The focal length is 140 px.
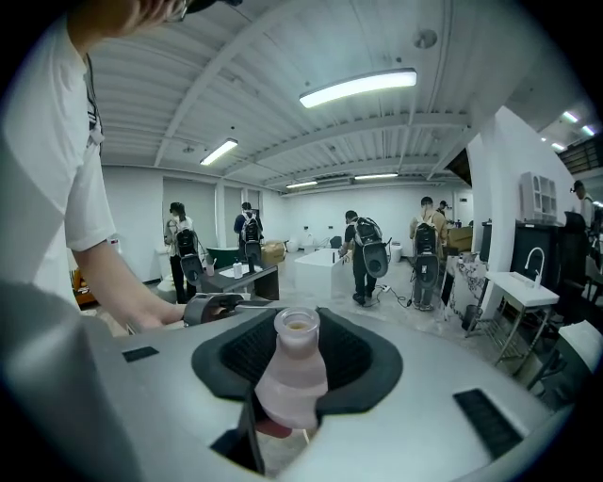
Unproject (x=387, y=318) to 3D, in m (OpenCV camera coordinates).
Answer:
(1.222, 1.068, 1.588)

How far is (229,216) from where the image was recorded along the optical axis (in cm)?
459.1

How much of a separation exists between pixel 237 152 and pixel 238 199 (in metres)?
2.21

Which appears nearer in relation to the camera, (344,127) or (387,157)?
(344,127)

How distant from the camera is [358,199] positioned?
16.328 feet

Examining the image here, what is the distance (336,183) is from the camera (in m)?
4.86

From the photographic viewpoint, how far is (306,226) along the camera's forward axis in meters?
6.17

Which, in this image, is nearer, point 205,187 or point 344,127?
point 344,127

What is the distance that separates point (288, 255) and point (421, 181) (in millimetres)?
5459

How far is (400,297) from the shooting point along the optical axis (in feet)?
6.68

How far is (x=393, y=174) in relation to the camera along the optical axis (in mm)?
3239

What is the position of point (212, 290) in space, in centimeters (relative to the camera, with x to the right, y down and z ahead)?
(-80.4, 48.5, 120.1)

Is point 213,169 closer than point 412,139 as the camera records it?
No

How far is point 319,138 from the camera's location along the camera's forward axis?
2.22 meters

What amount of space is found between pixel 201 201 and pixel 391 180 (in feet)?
20.07

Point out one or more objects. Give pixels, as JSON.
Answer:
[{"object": "small container", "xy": [292, 378]}]

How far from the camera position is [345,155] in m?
3.22

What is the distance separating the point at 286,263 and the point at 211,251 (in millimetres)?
2308
